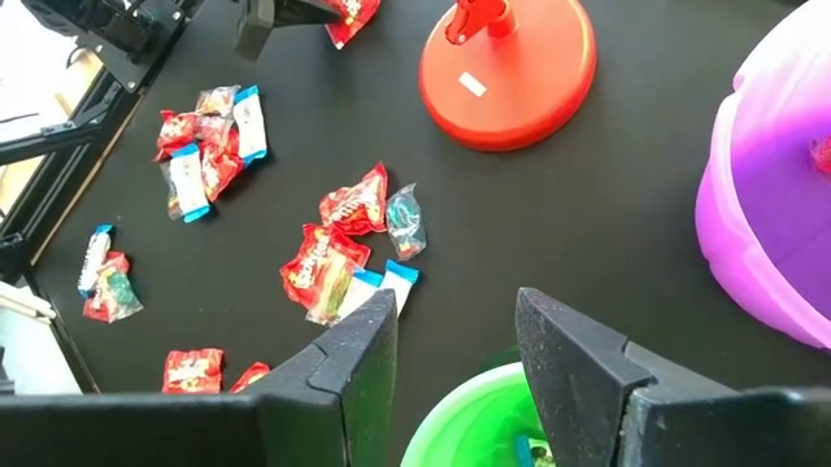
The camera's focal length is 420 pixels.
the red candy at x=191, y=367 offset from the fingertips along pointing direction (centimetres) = 26.9
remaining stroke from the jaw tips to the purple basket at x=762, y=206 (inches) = 6.8
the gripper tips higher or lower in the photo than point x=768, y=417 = higher
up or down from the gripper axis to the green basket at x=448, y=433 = down
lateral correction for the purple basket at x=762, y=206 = right
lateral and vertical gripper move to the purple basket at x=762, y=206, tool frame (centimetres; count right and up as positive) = [21.6, -2.5]
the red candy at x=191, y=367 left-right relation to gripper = left
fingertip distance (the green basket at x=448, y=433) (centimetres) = 14.9
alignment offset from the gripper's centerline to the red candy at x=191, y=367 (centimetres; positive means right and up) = [-25.8, -23.2]
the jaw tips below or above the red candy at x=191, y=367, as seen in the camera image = above
